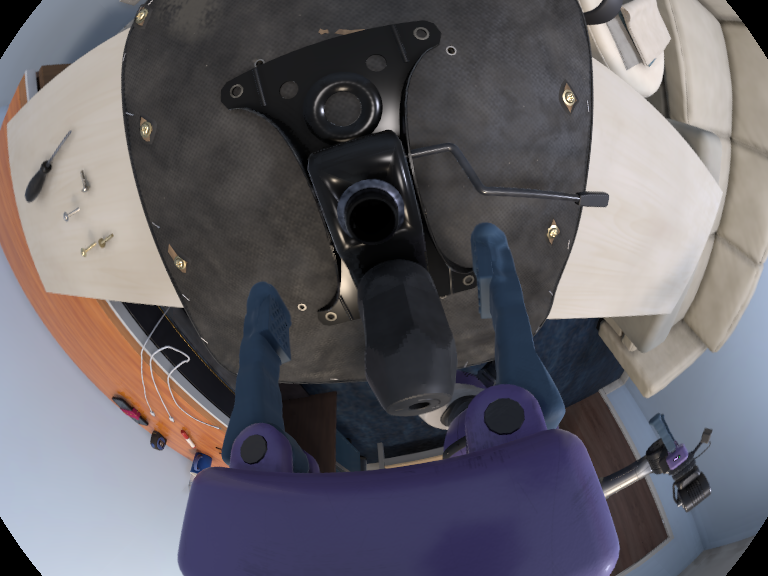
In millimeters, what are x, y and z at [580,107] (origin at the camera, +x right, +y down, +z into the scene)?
(199, -183, 177)

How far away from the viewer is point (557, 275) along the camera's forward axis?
29.4 centimetres

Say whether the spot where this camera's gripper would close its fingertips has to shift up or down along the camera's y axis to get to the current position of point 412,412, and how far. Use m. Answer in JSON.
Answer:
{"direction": "down", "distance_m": 0.092}

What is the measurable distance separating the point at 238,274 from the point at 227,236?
44mm

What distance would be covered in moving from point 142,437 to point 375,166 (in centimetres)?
128.3

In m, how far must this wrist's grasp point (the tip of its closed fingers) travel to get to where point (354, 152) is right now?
0.082

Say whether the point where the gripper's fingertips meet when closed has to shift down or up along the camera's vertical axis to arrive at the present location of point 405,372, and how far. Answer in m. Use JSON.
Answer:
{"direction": "down", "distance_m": 0.056}

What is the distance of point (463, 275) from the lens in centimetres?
27.7

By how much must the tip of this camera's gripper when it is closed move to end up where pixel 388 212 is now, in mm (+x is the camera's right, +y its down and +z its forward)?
(9, -49, 59)

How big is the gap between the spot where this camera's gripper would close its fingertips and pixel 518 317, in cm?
7.8

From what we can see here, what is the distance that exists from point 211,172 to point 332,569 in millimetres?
270

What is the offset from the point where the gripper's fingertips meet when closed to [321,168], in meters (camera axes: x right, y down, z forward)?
(-0.034, -0.070, 0.023)

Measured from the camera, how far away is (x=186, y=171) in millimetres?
188

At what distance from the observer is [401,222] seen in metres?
0.184

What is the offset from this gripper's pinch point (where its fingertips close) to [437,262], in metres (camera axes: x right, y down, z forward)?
(0.059, -0.019, 0.130)

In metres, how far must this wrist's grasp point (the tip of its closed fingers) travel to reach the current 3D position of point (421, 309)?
0.060

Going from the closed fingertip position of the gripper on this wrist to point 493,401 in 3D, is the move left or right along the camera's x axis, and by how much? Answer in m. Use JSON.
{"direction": "right", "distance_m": 0.031}

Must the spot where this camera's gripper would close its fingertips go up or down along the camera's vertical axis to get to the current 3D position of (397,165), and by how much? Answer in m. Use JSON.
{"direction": "up", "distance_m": 0.072}

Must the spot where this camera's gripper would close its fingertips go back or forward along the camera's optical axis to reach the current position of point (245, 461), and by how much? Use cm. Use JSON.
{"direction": "back", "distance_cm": 8.1}

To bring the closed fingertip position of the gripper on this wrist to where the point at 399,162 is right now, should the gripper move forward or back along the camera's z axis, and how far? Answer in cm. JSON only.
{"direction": "forward", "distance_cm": 2.5}
